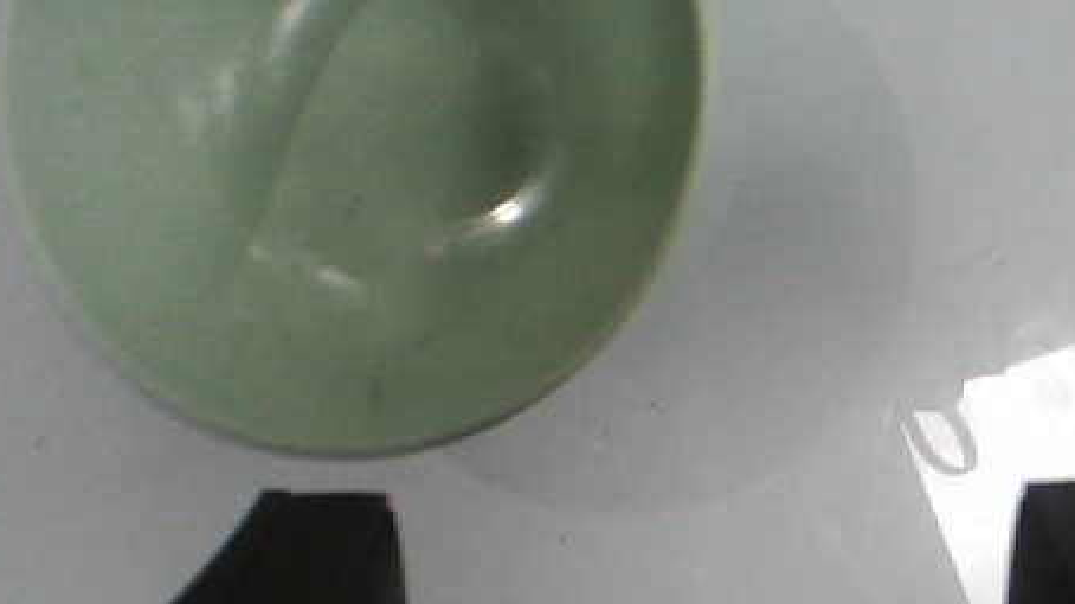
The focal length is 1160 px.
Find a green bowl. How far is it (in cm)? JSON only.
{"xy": [353, 41], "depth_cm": 27.0}
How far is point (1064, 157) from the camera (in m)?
0.263
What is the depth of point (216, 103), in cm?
26.3
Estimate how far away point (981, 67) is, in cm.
26.4
